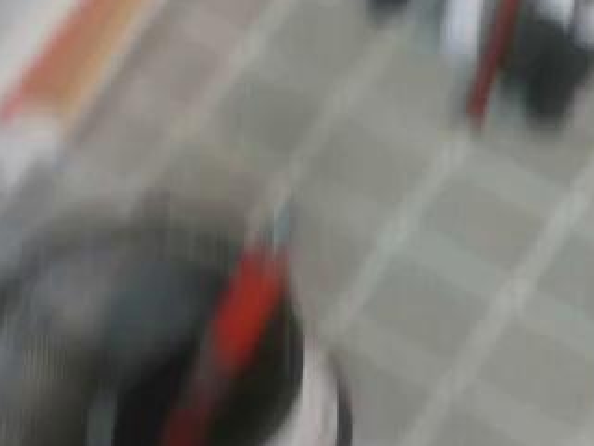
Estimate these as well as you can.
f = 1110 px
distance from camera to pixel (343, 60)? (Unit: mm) about 432 millimeters
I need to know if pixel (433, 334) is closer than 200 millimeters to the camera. no
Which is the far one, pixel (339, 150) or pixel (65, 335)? pixel (339, 150)
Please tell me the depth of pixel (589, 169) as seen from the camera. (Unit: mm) about 393 millimeters
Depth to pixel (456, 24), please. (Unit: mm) about 427 millimeters
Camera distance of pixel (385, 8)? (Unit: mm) about 436 millimeters
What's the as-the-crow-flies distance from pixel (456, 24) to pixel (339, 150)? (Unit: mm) about 67 millimeters
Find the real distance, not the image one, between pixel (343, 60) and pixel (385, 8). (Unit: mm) about 27 millimeters
